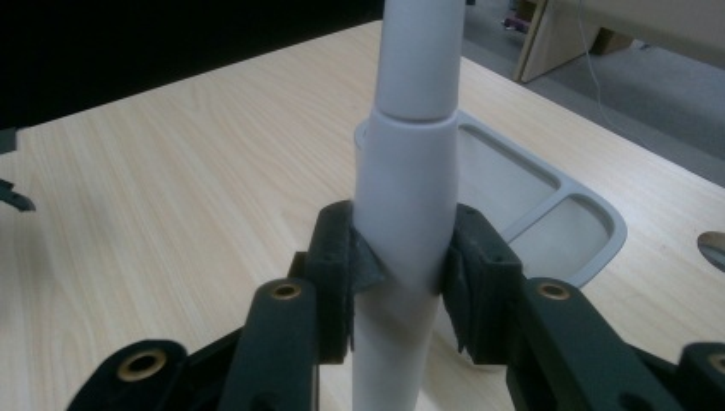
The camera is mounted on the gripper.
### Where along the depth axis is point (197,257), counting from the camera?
That's 12 in.

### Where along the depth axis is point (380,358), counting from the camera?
That's 5 in.

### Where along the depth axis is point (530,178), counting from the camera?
That's 9 in.

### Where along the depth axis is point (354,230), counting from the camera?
That's 4 in.

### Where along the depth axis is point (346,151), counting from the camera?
That's 15 in.

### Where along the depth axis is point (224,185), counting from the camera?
That's 14 in.

